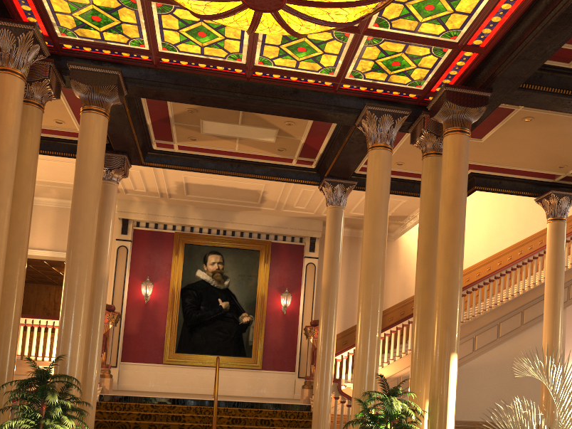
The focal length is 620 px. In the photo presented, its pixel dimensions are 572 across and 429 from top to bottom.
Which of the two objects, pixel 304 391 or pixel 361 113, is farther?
pixel 304 391

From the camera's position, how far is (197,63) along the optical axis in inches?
355

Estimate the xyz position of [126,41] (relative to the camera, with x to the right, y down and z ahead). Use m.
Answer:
(-2.06, -2.15, 8.64)

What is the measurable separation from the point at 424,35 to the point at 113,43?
13.0 ft

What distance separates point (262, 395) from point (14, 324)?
29.3ft

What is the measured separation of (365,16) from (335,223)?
515 cm

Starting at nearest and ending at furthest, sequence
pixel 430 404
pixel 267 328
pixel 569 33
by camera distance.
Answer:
pixel 569 33
pixel 430 404
pixel 267 328

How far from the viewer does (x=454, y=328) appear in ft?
25.2

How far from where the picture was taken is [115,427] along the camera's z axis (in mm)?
10816

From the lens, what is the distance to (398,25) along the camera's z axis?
25.4 feet

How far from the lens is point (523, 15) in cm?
726

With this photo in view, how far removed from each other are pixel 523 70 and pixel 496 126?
2.33 m

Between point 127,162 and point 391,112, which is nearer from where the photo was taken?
point 391,112

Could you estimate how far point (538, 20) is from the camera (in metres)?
7.09

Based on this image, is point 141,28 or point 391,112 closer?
point 141,28

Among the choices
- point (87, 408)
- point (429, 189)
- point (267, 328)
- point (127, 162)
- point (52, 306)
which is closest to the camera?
point (429, 189)

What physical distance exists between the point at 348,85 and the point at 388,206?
177 cm

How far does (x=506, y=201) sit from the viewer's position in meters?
18.3

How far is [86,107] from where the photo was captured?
28.5 ft

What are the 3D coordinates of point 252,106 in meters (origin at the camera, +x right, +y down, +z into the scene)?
(-0.50, -1.52, 9.46)

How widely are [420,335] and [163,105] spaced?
5.46 meters

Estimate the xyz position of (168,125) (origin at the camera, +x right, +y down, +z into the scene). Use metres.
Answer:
(-2.01, -1.46, 11.19)

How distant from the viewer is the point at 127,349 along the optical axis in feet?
51.5
